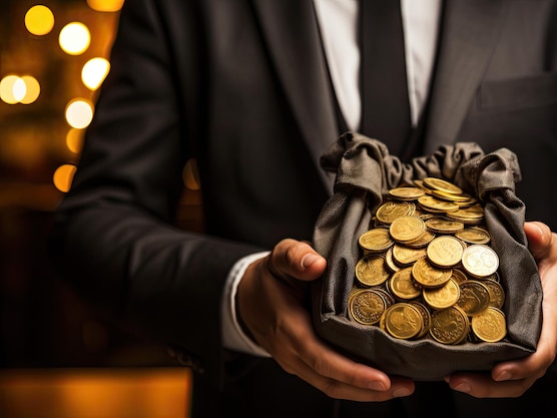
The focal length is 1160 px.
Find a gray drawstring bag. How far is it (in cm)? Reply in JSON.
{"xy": [356, 219], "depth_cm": 91.0}
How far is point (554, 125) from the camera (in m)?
1.147
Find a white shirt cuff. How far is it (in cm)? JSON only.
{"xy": [229, 311], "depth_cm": 103.6}
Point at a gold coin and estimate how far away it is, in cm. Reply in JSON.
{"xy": [437, 204], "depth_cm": 90.5}
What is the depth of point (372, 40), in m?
1.138
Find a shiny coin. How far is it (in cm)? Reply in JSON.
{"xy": [480, 260], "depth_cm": 87.1}
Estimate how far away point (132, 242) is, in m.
1.134
